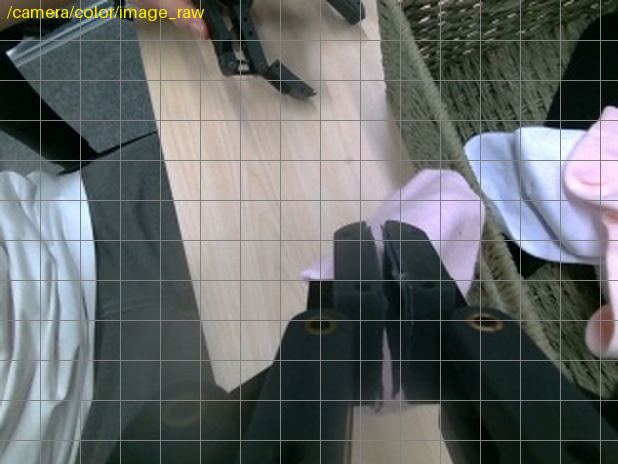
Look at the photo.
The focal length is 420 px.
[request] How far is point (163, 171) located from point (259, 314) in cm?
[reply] Just about 21.4 centimetres.
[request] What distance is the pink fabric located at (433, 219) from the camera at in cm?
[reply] Maybe 12.9 centimetres.
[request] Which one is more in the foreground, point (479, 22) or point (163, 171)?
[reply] Point (479, 22) is closer.
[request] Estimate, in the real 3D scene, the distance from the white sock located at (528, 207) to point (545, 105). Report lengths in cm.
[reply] The distance is about 9.1 centimetres.
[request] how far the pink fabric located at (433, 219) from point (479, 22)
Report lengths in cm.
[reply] roughly 21.7 centimetres
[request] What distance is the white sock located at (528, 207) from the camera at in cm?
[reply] The depth is 25.9 centimetres.
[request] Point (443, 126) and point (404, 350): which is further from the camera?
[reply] Point (443, 126) is the more distant one.
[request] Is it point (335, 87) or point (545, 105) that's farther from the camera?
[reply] Point (335, 87), I'd say.
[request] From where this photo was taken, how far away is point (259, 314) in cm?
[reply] Roughly 32.2 centimetres.
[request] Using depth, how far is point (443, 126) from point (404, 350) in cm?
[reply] I'd say 14.3 centimetres.
